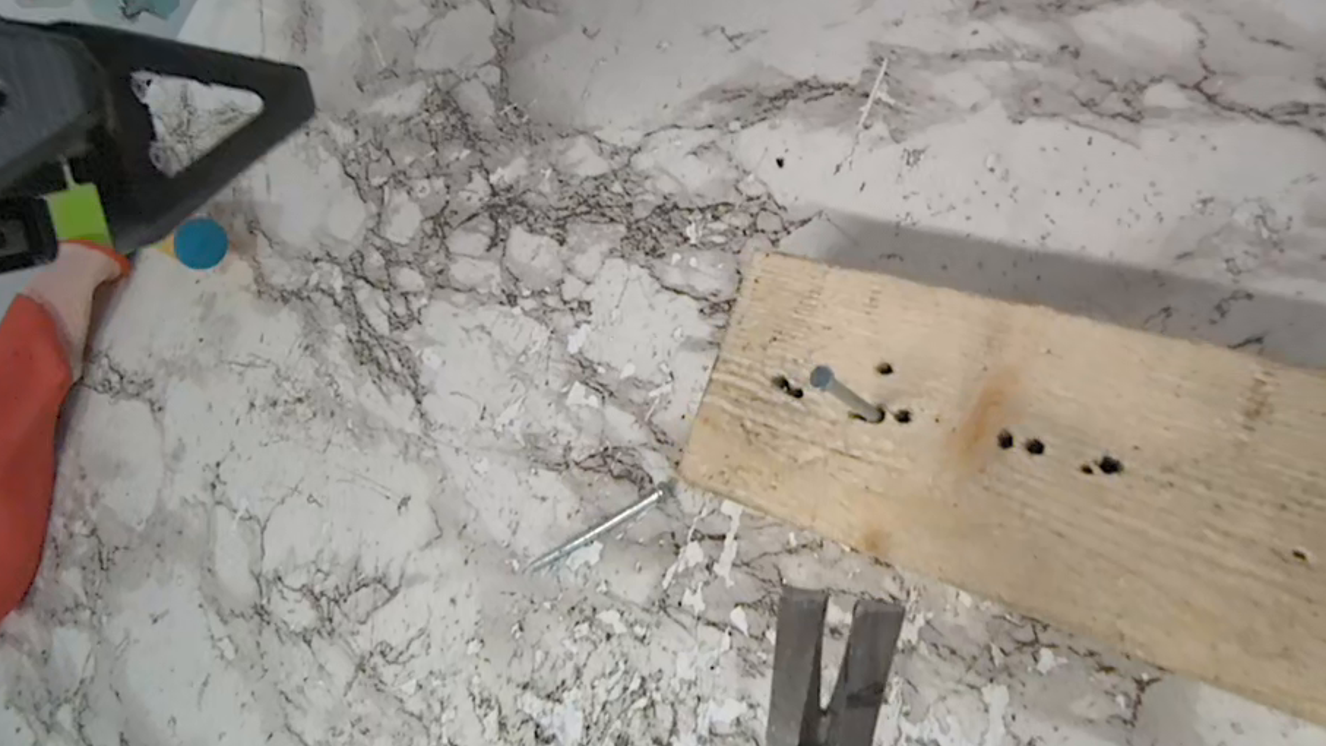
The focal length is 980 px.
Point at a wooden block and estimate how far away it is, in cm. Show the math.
Position in the image: (1155, 487)
Edge pixels: (1015, 609), (1116, 327)
Size in pixels = √((1116 − 1015)² + (609 − 327)²) = 300 px
Physical size ≈ 7.8 cm
Depth = focal length × physical size / size in pixels = 980 × 7.8 / 300 = 25.5 cm
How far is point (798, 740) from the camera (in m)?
0.094
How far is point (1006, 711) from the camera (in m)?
0.294
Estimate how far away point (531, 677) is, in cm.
36.9
